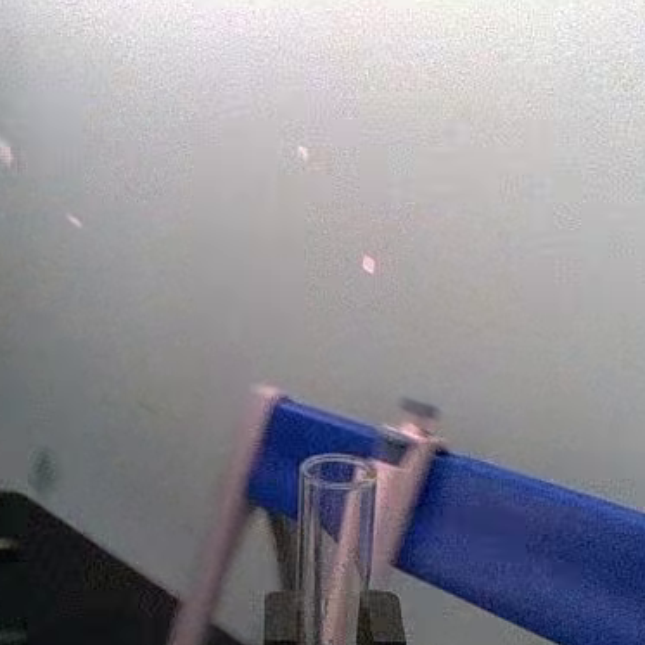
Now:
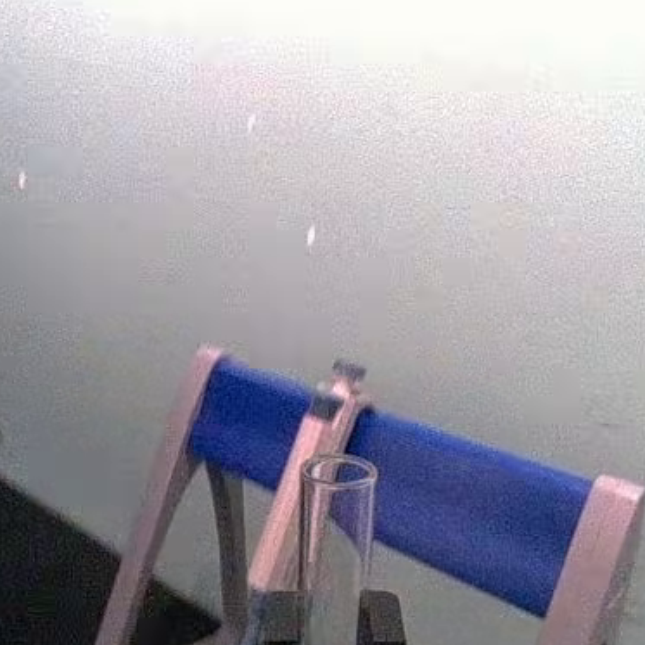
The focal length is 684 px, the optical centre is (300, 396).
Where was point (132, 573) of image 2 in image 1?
[190, 618]
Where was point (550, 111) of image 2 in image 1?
[628, 125]
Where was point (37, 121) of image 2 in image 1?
[92, 165]
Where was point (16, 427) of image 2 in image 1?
[73, 468]
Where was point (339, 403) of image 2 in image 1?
[410, 445]
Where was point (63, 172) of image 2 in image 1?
[117, 213]
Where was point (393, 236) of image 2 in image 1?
[458, 264]
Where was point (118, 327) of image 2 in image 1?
[173, 366]
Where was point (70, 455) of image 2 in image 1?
[126, 496]
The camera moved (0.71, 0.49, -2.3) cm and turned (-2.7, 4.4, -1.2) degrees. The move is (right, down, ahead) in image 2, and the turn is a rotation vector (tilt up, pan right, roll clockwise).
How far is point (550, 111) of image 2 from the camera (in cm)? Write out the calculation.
Match in image 1: (628, 125)
Lens distortion: small
Corrected for the turn = (628, 125) rotated by (2.7, -4.4, 1.2) degrees = (577, 103)
Disparity in x = 577 - 550 = 27 px
Pixels from centre = 577 - 300 = 277 px
Depth = (focal length * move right - pixels from centre * move ahead) / disparity = (684 * 0.71 - 277 * (-2.3)) / 27 = (485.64 - (-637.1)) / 27 = 1122.74 / 27 = 41.6 cm
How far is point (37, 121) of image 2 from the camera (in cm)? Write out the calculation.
Match in image 1: (92, 165)
Lens distortion: small
Corrected for the turn = (92, 165) rotated by (2.7, -4.4, 1.2) degrees = (34, 117)
Disparity in y = 117 - 121 = -4 px, too small to triangulate
Depth: about 75.9 cm
